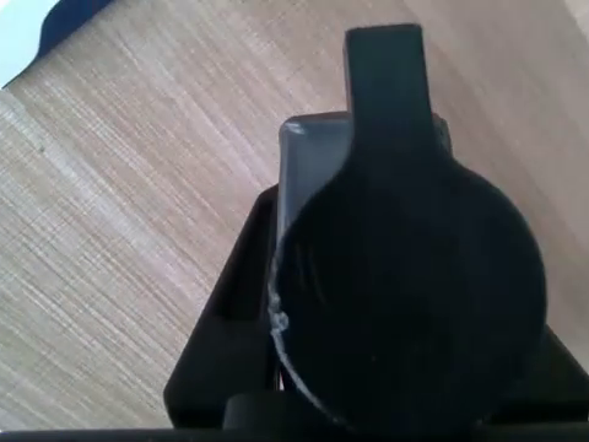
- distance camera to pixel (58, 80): 226 millimetres.
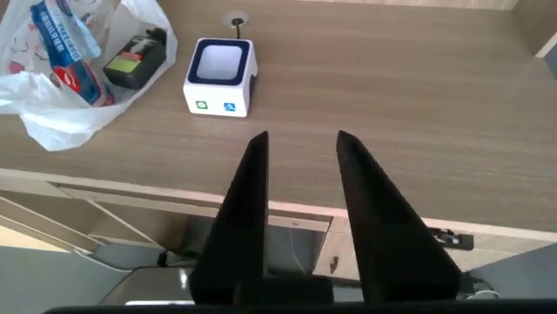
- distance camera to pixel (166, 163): 423 millimetres.
